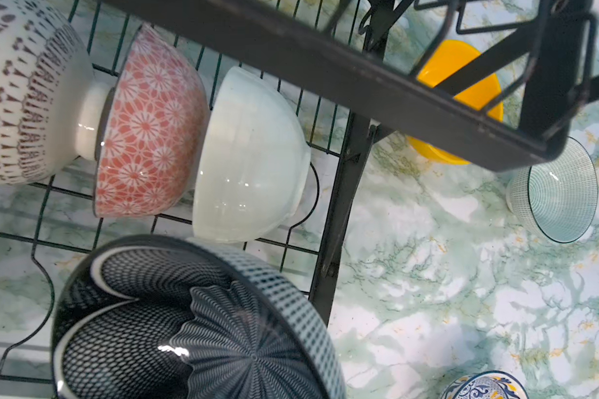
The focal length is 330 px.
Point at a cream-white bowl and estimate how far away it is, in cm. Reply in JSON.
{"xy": [249, 159], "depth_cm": 19.6}
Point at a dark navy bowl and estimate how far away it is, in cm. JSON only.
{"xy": [194, 363], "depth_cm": 15.1}
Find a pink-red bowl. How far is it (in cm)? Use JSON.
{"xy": [149, 124], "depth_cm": 17.8}
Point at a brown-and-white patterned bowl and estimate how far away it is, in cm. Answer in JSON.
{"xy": [1, 84], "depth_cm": 16.1}
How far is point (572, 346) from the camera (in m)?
0.468
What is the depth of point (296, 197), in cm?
23.6
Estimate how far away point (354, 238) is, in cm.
35.0
